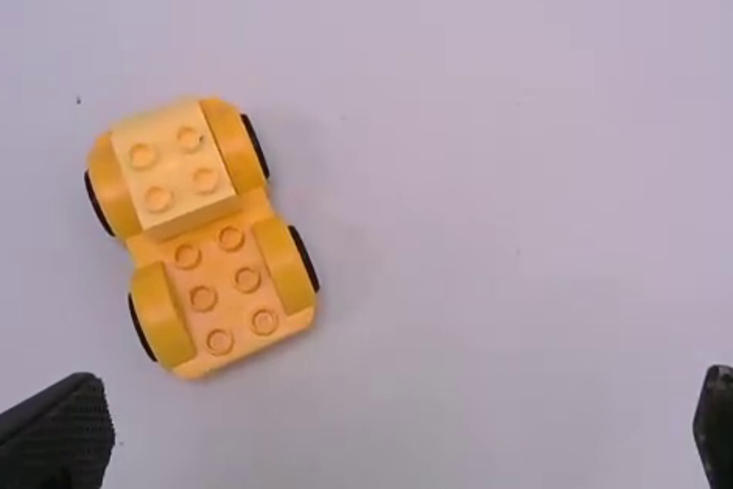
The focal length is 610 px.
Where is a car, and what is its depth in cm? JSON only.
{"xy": [224, 284], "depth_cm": 21.0}
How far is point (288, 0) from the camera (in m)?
0.273
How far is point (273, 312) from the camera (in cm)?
20.8
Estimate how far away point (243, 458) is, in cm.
21.1
